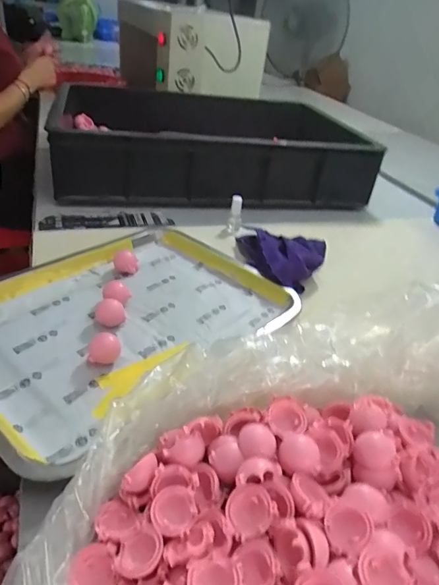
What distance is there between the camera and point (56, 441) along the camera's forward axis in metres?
0.339

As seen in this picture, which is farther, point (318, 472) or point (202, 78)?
point (202, 78)

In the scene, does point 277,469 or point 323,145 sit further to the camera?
point 323,145

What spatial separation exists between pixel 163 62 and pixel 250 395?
3.414 feet

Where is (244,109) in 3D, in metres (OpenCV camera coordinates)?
(0.061, -0.439, 1.026)

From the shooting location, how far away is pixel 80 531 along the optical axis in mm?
260

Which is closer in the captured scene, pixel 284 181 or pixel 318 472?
pixel 318 472

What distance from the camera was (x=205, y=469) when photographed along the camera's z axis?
0.303 meters

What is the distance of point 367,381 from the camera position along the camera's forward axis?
37.7cm

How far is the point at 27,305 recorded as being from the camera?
1.533ft

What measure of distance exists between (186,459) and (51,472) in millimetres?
94

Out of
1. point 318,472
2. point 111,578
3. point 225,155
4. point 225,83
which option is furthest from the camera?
point 225,83

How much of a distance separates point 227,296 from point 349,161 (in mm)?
397

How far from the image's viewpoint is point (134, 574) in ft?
0.822

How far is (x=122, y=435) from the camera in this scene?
31.2 centimetres

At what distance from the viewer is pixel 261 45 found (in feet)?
3.682

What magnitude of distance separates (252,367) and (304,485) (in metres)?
0.093

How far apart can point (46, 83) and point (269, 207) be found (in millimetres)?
773

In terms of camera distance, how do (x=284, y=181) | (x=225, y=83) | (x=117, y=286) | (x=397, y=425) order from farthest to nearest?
(x=225, y=83)
(x=284, y=181)
(x=117, y=286)
(x=397, y=425)

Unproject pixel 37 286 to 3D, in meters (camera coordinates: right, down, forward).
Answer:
(-0.210, -0.007, 0.496)

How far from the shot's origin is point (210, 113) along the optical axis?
1.001 metres

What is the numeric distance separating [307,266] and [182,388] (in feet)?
0.956

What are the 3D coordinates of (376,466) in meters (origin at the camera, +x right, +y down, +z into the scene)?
(0.110, 0.123, 0.303)
